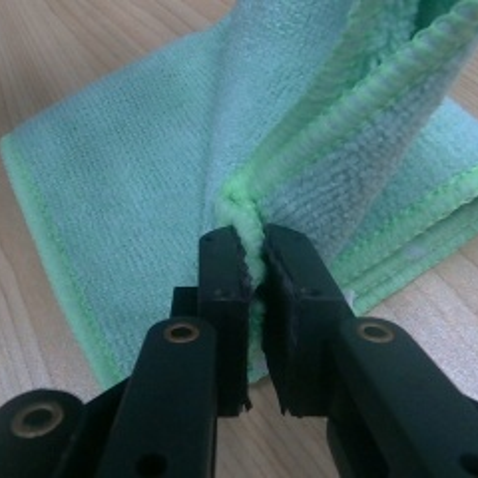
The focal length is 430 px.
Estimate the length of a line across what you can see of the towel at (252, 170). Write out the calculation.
Actual size ≈ 12.4 cm
Edge pixels: (31, 235), (462, 109)
Size in pixels = √((462 − 31)² + (235 − 109)²) = 449 px
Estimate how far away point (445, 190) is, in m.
0.085
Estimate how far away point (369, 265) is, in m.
0.094
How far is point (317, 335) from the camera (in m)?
0.071
